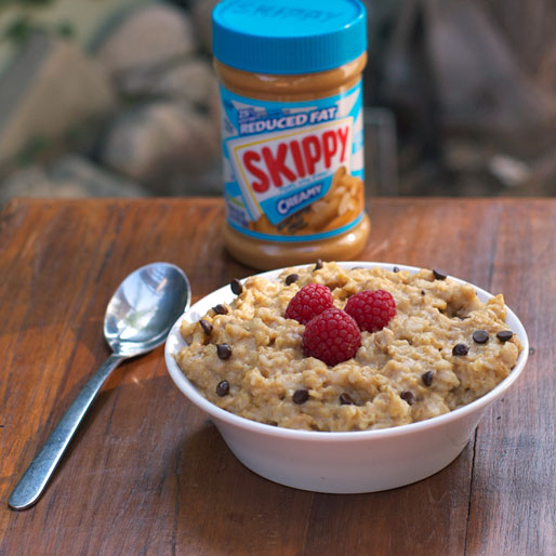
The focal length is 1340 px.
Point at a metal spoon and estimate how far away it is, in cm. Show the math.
Position in the image: (124, 339)
Endpoints: (14, 507), (174, 267)
Size in pixels = √((174 − 14)² + (507 − 267)²) = 288 px
True size ≈ 15.7 cm
Distance = focal length × true size / size in pixels = 1340 × 15.7 / 288 = 73.0 cm
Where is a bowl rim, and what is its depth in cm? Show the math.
Position in the image: (336, 436)
Endpoints: (171, 374), (521, 371)
Size in pixels = √((521 − 171)² + (374 − 371)²) = 350 px
True size ≈ 15.4 cm
Distance = focal length × true size / size in pixels = 1340 × 15.4 / 350 = 59.0 cm
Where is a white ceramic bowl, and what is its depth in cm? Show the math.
Position in the image: (349, 447)
Endpoints: (177, 385), (470, 437)
Size in pixels = √((470 − 177)² + (437 − 385)²) = 298 px
True size ≈ 13.2 cm
Distance = focal length × true size / size in pixels = 1340 × 13.2 / 298 = 59.4 cm
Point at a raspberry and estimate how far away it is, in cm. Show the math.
Position in the image: (331, 336)
Endpoints: (303, 346), (358, 328)
Size in pixels = √((358 − 303)² + (346 − 328)²) = 58 px
True size ≈ 2.6 cm
Distance = focal length × true size / size in pixels = 1340 × 2.6 / 58 = 60.1 cm
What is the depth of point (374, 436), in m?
0.57
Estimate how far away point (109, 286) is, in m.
0.79
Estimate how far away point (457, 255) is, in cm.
80.4
